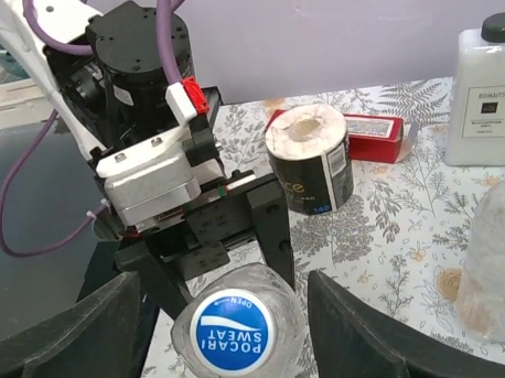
If this photo is mirrored horizontally, which side of the white bottle at <498, 54> will the blue bottle cap at <232, 331> be on, left or right?
Right.
At a constant speed, which of the white bottle at <498, 54> or the blue bottle cap at <232, 331> would the camera reach later if heading straight for it?
The white bottle.
Is the white bottle at <498, 54>'s pixel column index in the image higher than the blue bottle cap at <232, 331>'s?
Yes.
